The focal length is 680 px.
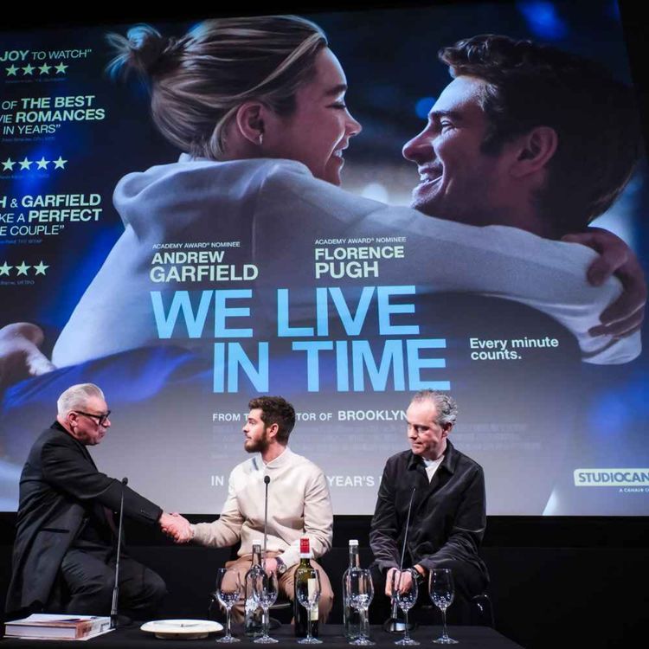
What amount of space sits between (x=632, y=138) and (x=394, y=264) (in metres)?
1.48

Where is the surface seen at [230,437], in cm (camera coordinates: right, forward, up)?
(-48, 351, -58)

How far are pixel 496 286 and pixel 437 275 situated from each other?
31 centimetres

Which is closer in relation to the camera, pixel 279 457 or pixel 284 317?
pixel 279 457

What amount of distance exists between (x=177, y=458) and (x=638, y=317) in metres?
2.46

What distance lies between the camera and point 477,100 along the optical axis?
387 cm

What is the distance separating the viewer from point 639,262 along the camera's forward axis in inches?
139

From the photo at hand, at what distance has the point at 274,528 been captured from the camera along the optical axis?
8.92ft

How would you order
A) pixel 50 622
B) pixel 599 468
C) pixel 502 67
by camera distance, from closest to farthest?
pixel 50 622
pixel 599 468
pixel 502 67

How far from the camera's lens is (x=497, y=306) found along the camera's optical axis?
3576 mm

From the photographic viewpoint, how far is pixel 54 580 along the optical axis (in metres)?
2.51

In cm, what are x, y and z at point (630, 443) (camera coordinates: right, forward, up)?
(149, 334, -58)

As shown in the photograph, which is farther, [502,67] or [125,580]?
[502,67]

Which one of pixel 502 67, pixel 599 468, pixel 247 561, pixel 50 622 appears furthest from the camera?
pixel 502 67

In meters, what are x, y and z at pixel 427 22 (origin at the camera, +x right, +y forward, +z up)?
(0.62, 4.10, 1.82)

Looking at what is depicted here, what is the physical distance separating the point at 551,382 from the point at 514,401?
211mm

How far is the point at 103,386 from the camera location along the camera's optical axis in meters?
3.61

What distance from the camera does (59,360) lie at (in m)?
3.65

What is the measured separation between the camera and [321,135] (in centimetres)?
393

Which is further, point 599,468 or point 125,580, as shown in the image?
point 599,468

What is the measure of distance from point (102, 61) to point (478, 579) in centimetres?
365

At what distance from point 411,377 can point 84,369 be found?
5.69 feet

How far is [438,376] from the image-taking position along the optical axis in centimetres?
351
